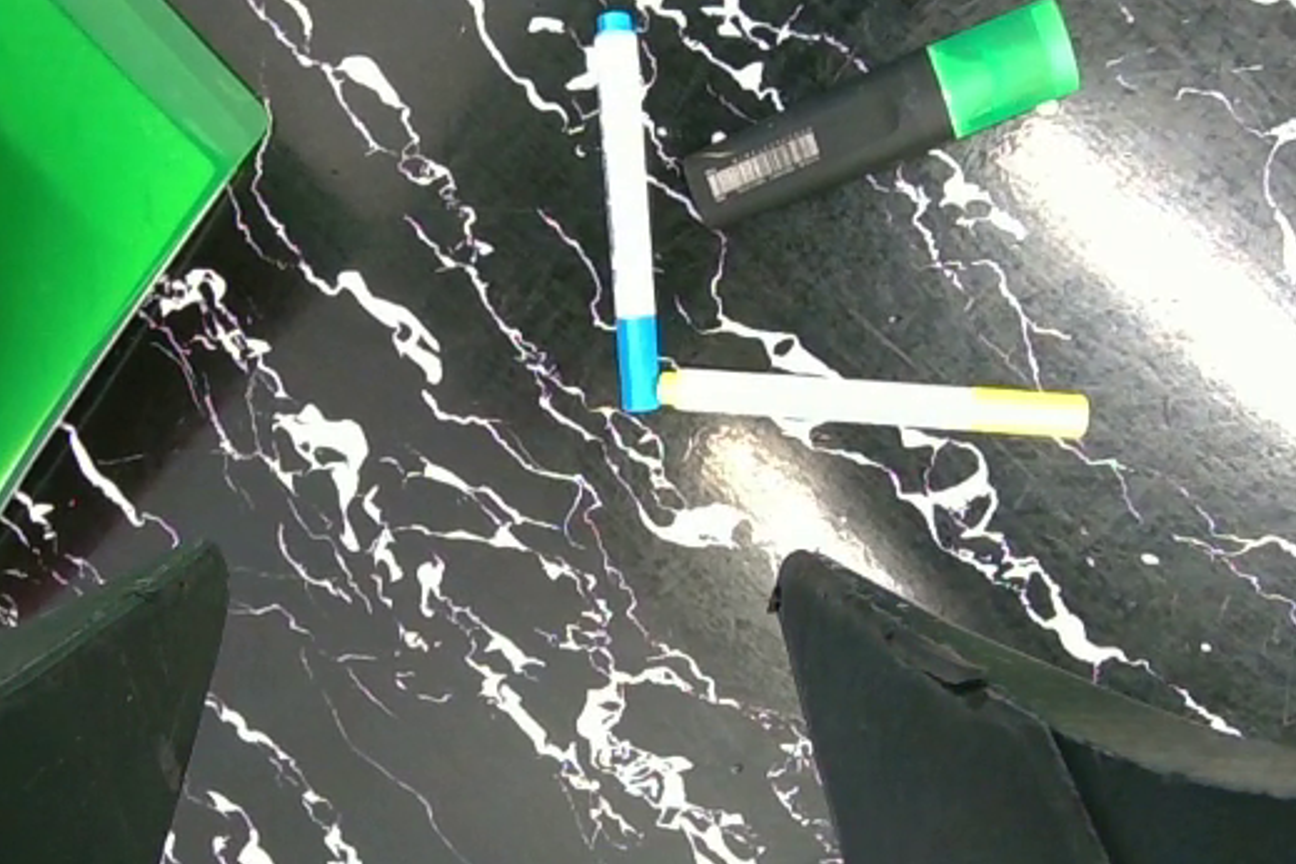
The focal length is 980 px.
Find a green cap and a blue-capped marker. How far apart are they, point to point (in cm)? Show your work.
Green cap: pixel (1007, 66), depth: about 25.6 cm
Blue-capped marker: pixel (615, 56), depth: about 29.6 cm
Difference in the image plane: about 10.2 cm
Depth difference = 29.6 - 25.6 = 4.0 cm
Total distance = sqrt(difference in the image plane^2 + depth difference^2) = sqrt(10.2^2 + 4.0^2) = 11.0 cm
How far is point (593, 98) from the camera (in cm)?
31.0
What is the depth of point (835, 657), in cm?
12.7
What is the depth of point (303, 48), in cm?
33.9
